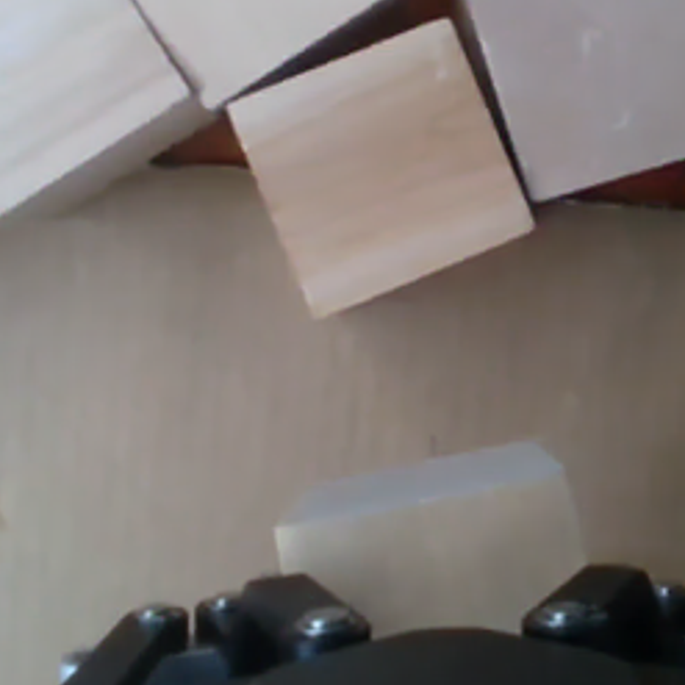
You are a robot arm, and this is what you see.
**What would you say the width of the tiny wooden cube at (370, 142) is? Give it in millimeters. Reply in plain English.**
The tiny wooden cube at (370, 142): about 59 mm.

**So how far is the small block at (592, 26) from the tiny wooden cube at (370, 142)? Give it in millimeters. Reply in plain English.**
I'd say 63 mm.

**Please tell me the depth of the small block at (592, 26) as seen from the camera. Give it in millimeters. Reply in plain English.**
Somewhere near 314 mm.

